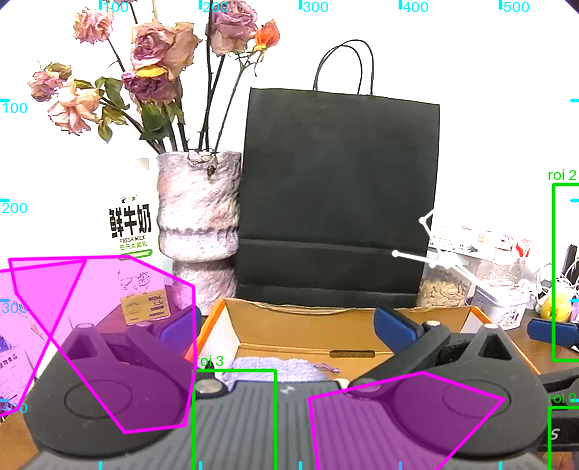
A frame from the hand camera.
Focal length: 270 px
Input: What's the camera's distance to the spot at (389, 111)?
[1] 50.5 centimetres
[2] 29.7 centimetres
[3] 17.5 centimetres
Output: 2
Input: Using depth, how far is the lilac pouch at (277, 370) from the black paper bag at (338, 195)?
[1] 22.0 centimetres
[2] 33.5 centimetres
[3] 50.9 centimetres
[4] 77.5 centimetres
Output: 1
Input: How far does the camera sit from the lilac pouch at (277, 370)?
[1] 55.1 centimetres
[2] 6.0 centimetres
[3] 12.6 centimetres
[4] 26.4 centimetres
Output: 4
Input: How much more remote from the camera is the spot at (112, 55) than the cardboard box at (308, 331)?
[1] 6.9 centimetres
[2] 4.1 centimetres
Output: 1
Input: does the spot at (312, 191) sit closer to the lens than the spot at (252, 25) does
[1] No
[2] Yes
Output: 1
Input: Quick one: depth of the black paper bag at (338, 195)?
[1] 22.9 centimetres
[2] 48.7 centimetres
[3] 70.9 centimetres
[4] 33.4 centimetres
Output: 4
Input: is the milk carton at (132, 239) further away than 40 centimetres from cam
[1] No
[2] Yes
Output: 1
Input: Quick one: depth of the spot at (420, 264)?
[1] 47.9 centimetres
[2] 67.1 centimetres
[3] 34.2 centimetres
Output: 3
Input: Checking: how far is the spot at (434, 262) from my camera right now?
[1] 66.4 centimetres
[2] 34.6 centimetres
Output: 2
